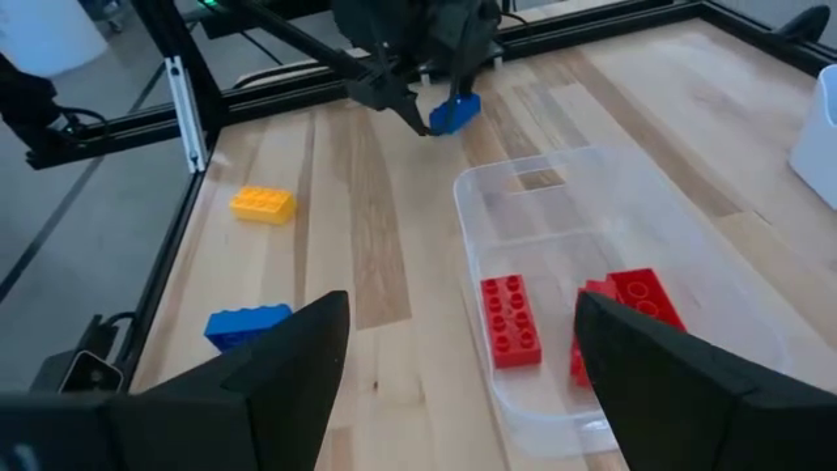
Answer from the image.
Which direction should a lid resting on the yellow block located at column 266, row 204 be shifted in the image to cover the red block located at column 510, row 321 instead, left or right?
Right

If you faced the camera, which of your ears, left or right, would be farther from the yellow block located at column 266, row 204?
Left

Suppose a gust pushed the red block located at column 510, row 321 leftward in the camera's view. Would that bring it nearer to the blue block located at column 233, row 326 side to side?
Yes

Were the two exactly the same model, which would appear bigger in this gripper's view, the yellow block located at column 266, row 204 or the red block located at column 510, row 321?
The red block

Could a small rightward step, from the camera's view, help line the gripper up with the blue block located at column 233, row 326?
No

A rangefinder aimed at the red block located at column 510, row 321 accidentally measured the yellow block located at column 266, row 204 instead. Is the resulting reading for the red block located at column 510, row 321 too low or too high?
Too high

